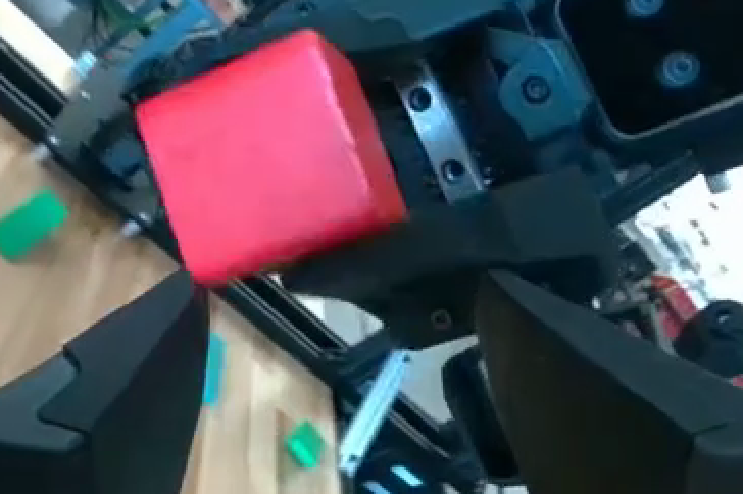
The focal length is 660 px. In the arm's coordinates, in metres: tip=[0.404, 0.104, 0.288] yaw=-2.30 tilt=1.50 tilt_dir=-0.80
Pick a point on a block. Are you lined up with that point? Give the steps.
Block: at (21, 231)
Where the gripper would land if it went straight down: below the picture
Offset right in the picture ≈ -0.018 m
Offset up in the picture ≈ 0.342 m
Picture right, in the arm's axes = (cos(yaw), sin(yaw)) = (cos(-2.30), sin(-2.30)) = (-0.666, -0.746)
Picture up, in the arm's axes = (-sin(yaw), cos(yaw)) = (0.746, -0.666)
Move = offset right × picture right + offset up × picture up = -0.018 × (-0.666, -0.746) + 0.342 × (0.746, -0.666) = (0.267, -0.214) m
New position = tip + move = (0.404, 0.104) + (0.267, -0.214) = (0.671, -0.110) m
Distance to move = √(0.267² + (-0.214)²) = 0.342 m
Lined up (within 0.02 m)? 0.342 ≥ 0.02, so no
